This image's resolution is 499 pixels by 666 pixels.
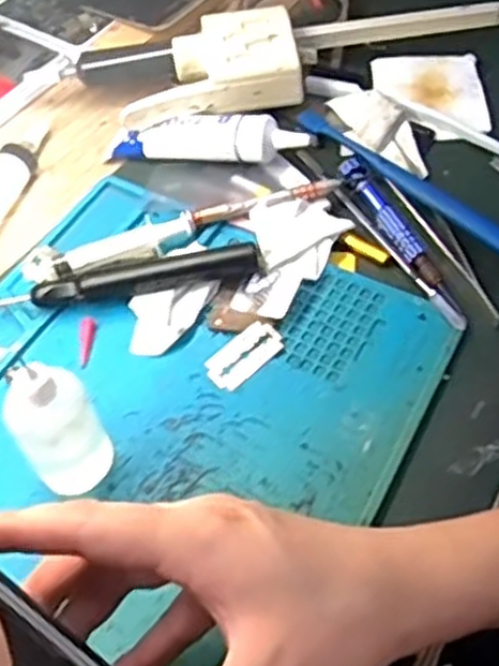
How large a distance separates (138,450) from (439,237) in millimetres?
208

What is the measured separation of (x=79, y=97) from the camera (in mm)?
592

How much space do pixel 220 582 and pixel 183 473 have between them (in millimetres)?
129

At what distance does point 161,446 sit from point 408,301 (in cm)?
15.4

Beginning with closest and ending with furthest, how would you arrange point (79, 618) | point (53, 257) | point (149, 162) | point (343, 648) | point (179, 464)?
point (343, 648), point (79, 618), point (179, 464), point (53, 257), point (149, 162)

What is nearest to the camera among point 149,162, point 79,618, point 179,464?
point 79,618

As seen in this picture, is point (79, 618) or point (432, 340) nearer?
point (79, 618)

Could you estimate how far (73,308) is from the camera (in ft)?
1.561

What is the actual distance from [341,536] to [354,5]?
0.444 metres

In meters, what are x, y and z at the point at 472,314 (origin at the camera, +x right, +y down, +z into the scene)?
(0.124, -0.010, 0.452)

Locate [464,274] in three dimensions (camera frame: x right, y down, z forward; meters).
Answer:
(0.122, -0.033, 0.463)

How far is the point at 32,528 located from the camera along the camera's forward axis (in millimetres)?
306

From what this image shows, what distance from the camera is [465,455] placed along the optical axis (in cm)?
40.9

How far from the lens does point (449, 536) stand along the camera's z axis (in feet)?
1.048

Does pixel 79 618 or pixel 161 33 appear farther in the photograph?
pixel 161 33

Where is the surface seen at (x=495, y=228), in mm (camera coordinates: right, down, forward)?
(141, -59, 463)

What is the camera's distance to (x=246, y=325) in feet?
1.518

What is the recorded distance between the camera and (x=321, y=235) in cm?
48.6

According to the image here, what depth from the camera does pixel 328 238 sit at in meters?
0.484

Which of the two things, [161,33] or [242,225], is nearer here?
[242,225]

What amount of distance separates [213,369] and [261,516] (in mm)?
151

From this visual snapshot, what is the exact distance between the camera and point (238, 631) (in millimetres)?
287
